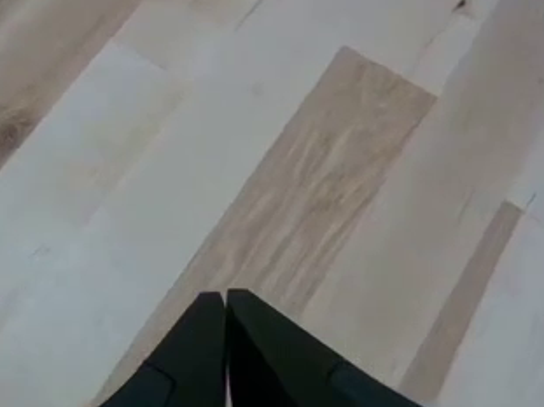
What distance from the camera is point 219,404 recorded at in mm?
64

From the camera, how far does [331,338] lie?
221 mm

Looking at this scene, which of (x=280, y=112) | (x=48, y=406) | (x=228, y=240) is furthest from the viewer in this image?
(x=280, y=112)

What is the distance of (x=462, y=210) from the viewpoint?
245mm

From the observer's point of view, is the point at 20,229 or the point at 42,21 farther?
the point at 42,21

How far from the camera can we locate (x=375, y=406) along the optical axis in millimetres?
64

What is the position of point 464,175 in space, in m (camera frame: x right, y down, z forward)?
(0.077, -0.011, 0.251)

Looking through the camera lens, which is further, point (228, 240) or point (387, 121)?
point (387, 121)

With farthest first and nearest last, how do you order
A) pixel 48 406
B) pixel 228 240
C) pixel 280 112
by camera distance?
pixel 280 112
pixel 228 240
pixel 48 406

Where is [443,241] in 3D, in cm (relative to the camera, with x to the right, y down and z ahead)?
(6.6, 1.6, 24.0)

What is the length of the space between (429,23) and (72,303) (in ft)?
0.652

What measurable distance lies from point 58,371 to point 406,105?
0.592 feet

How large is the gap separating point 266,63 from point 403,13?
0.223 feet

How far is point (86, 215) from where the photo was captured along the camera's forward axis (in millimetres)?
221

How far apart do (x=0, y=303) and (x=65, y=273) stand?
0.028 metres

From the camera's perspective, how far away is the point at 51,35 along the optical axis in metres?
0.244

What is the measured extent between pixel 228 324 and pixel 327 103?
17.7 cm

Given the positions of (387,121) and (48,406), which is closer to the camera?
(48,406)

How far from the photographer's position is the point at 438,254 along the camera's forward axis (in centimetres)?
23.8

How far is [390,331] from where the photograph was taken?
22.5cm

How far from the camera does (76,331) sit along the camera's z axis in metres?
0.207

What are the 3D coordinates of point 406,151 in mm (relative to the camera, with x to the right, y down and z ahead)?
(54, -22, 251)

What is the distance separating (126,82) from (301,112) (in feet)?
0.252
